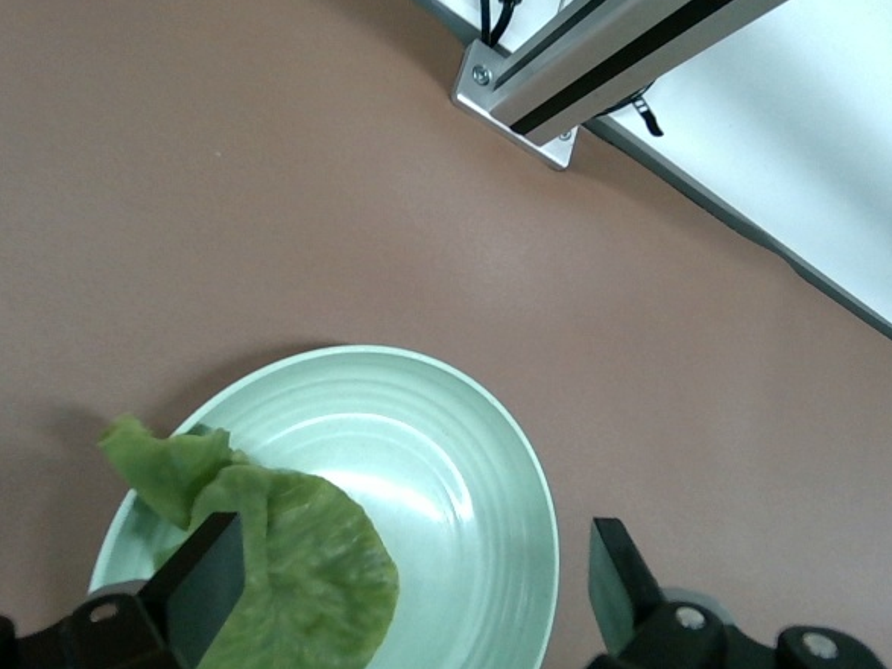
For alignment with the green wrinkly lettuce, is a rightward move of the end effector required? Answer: Nope.
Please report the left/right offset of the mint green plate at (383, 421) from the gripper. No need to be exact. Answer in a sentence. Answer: I need to move sideways to line up with the mint green plate, and the move is 2cm to the left.
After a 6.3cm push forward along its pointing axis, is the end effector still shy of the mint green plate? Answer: Yep.
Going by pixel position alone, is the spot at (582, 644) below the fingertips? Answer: Yep.
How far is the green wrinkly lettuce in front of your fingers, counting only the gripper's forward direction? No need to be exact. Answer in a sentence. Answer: The fingertips would draw level with the green wrinkly lettuce after a forward move of 7cm.
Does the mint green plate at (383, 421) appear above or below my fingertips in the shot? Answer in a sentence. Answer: The mint green plate at (383, 421) appears above the fingertips in the shot.
